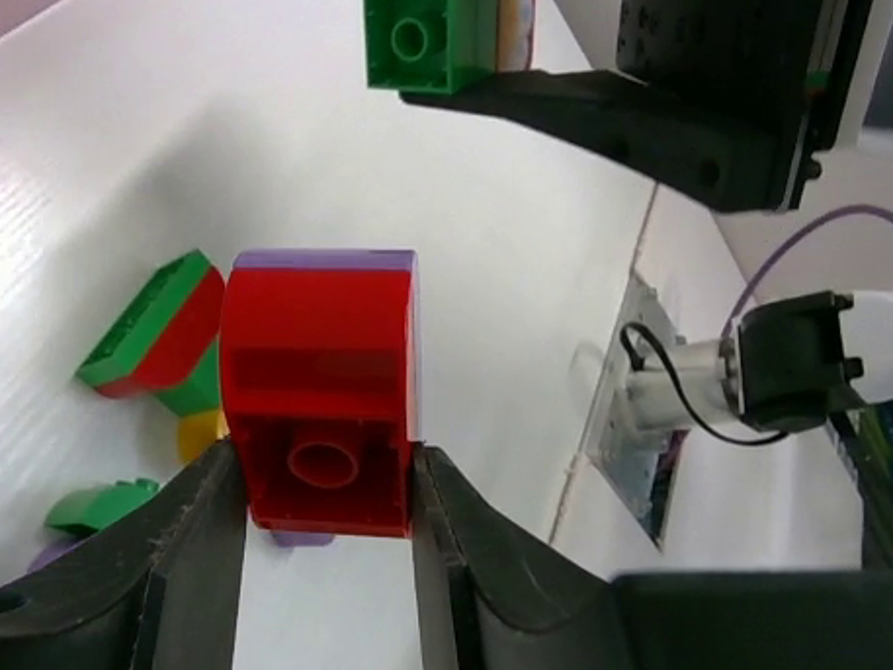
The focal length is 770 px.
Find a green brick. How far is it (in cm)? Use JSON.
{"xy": [430, 34], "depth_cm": 24.0}
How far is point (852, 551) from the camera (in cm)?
97.8
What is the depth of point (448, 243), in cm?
48.9
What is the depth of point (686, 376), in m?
0.573
